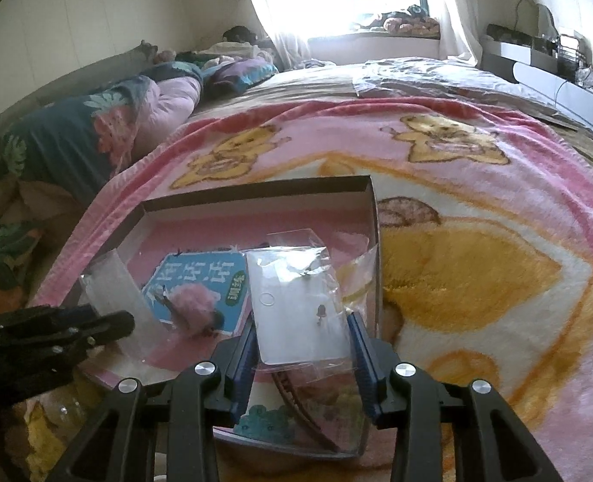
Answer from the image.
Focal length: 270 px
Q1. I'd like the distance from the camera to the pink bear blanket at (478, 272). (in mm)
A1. 172

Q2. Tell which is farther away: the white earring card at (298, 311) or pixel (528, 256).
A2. pixel (528, 256)

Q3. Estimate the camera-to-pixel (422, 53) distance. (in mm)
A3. 1876

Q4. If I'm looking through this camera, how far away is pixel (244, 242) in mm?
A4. 256

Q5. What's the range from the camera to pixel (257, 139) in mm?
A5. 478

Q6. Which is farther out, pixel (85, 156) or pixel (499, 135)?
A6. pixel (85, 156)

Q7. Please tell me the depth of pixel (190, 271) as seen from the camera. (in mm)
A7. 239

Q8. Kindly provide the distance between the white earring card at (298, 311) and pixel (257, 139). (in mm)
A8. 438

